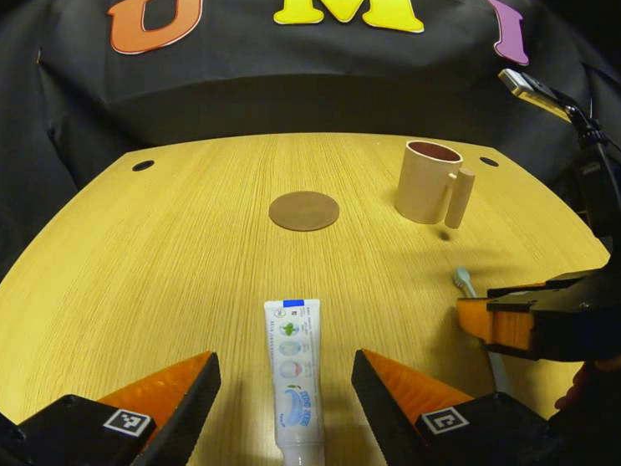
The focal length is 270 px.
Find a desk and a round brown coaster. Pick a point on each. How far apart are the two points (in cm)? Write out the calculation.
Desk: pixel (158, 245), depth: about 29.3 cm
Round brown coaster: pixel (303, 211), depth: about 32.6 cm
Offset in the image plane: about 18.1 cm
Depth offset = 32.6 - 29.3 = 3.3 cm
Total distance = sqrt(offset in the image plane^2 + depth offset^2) = sqrt(18.1^2 + 3.3^2) = 18.4 cm
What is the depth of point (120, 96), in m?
0.451
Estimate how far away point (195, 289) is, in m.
0.244
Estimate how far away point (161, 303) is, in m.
0.232
